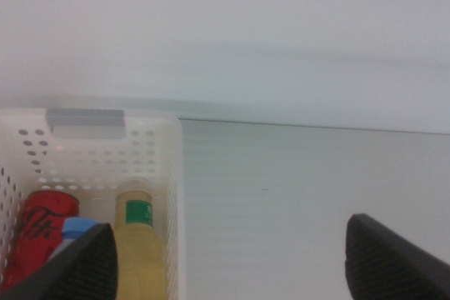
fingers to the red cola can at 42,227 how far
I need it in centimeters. 33.1 cm
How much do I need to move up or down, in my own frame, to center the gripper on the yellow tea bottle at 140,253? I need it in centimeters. down by 15.0 cm
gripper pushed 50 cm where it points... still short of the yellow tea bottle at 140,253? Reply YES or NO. NO
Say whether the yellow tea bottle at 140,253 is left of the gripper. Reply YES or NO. YES
